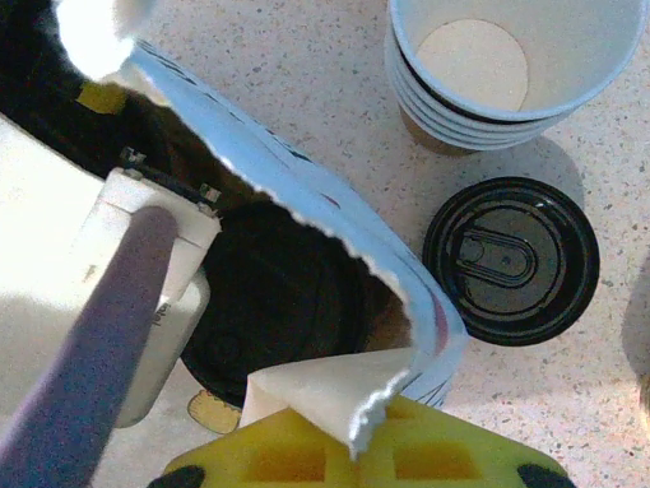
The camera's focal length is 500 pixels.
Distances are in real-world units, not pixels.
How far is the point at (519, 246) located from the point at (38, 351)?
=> 23.9cm
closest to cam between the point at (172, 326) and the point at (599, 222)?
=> The point at (172, 326)
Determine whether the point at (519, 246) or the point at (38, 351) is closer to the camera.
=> The point at (38, 351)
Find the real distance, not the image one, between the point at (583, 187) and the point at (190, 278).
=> 27.2cm
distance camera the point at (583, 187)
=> 29.8cm
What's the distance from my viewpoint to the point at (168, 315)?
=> 11.1cm
